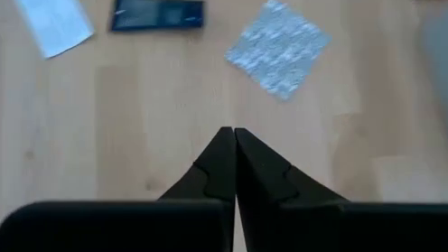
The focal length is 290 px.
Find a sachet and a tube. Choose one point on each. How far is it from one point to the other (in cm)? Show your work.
Sachet: at (53, 12), depth ≈ 31.4 cm
Tube: at (156, 14), depth ≈ 30.3 cm
Offset across the image ≈ 11.3 cm
Depth offset = 31.4 − 30.3 = 1.1 cm
Distance = √(offset across the image² + depth offset²) = √(11.3² + 1.1²) = 11.4 cm
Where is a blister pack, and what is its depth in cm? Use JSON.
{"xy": [278, 46], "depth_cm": 32.4}
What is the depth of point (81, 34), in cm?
31.1
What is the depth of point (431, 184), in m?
0.306
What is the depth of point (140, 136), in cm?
29.5
